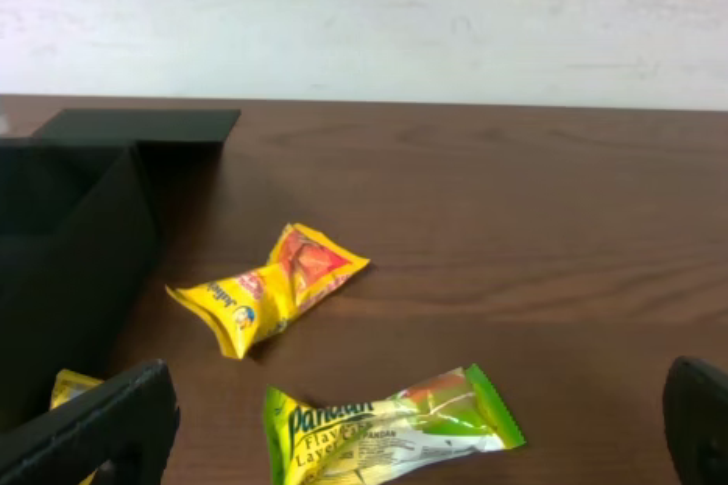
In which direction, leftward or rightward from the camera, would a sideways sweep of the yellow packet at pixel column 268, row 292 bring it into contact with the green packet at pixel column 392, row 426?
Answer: Rightward
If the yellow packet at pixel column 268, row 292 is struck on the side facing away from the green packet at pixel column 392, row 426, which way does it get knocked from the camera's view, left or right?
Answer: Right
